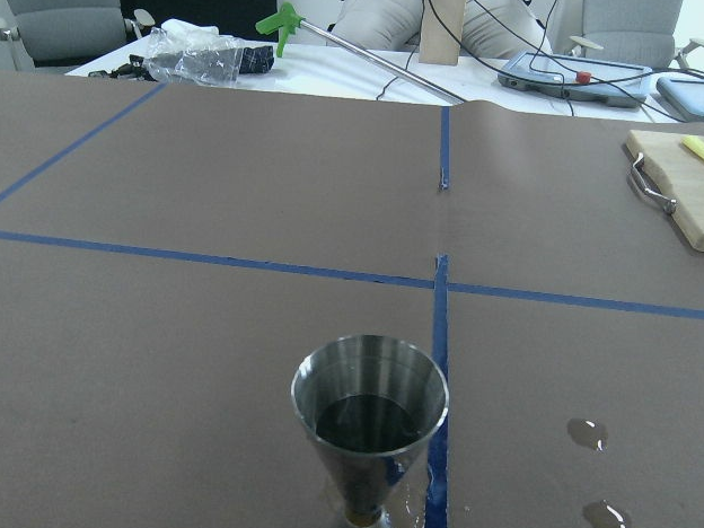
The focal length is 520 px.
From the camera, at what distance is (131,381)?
1.013 ft

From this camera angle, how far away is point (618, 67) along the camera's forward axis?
1.158 m

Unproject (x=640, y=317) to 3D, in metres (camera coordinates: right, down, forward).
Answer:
(0.203, 0.038, 0.368)

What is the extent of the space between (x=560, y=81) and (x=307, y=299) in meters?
0.919

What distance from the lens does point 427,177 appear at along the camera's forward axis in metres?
0.537

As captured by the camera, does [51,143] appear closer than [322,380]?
No

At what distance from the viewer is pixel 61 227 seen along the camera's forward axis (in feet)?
1.457

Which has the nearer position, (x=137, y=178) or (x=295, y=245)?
(x=295, y=245)

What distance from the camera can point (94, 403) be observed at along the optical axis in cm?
29.6

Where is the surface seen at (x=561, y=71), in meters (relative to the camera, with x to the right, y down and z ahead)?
(0.445, -0.410, 1.116)

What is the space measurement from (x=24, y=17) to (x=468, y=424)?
8.151 ft

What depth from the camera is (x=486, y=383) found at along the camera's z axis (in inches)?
12.42

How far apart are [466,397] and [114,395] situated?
203 mm

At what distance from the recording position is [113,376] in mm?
312

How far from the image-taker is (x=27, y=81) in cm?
75.2

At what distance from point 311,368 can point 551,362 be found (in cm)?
21.2

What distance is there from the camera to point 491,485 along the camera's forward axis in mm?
260

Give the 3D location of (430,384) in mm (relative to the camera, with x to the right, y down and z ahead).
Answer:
(25, 38, 167)

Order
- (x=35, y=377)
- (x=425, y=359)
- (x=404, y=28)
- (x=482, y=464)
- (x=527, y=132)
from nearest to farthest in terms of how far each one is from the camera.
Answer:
(x=425, y=359) < (x=482, y=464) < (x=35, y=377) < (x=527, y=132) < (x=404, y=28)

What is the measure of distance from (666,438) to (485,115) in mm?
491

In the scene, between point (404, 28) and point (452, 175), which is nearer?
point (452, 175)

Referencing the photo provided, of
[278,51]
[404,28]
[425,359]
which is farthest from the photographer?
[404,28]

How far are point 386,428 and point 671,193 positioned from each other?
1.461ft
